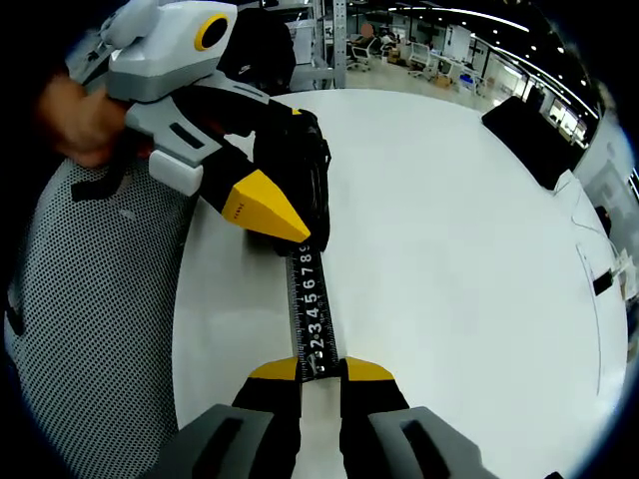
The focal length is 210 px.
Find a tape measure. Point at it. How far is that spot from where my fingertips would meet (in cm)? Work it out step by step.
Where the fingertips would meet: pixel (327, 349), depth ≈ 12.5 cm
Tape measure: pixel (312, 323), depth ≈ 11.5 cm
Forward = object depth - fingertip depth = 11.5 - 12.5 = -1.0 cm
Right of the fingertips ≈ -0.9 cm
Down from the fingertips ≈ -2.2 cm
Distance = sqrt(forward^2 + right^2 + down^2) = sqrt((-1.0)^2 + (-0.9)^2 + (-2.2)^2) = 2.6 cm
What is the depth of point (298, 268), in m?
0.131
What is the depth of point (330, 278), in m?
0.153
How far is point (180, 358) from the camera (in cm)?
12.3
